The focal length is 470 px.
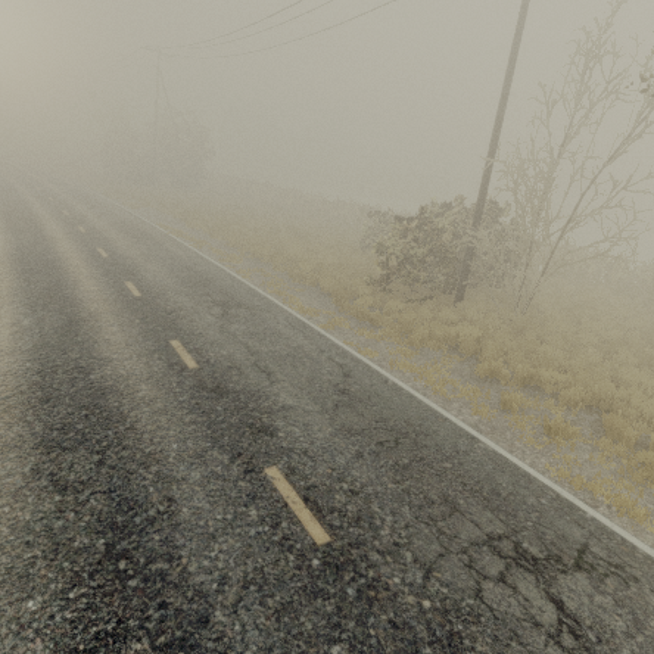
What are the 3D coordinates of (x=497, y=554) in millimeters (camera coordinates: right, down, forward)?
(1972, 2623, 5322)

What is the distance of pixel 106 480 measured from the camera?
6.11 meters

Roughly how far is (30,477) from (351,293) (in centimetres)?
1124

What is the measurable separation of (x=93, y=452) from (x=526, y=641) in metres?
5.68

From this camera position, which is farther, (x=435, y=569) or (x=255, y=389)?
(x=255, y=389)

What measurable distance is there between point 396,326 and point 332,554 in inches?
335

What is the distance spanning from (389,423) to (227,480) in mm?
2953

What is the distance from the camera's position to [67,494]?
587 cm

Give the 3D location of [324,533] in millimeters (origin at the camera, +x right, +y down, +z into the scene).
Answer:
(-11, 2375, 5427)

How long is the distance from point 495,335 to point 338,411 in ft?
23.5

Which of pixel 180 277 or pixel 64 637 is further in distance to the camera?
pixel 180 277

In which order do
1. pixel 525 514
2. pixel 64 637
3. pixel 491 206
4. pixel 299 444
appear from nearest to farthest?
pixel 64 637, pixel 525 514, pixel 299 444, pixel 491 206

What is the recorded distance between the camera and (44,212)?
2491cm

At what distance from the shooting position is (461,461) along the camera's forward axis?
23.2 feet

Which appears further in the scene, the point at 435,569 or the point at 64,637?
the point at 435,569

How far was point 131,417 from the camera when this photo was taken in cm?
749

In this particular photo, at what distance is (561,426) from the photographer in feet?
27.4

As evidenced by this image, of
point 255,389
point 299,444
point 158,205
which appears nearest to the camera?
point 299,444

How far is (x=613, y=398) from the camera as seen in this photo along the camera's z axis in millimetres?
9761

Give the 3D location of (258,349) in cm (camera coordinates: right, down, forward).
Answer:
(-147, 49, 1042)

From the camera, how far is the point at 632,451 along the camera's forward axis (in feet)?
26.4

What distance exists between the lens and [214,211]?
32.4m

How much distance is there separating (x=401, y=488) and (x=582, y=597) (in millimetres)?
2353
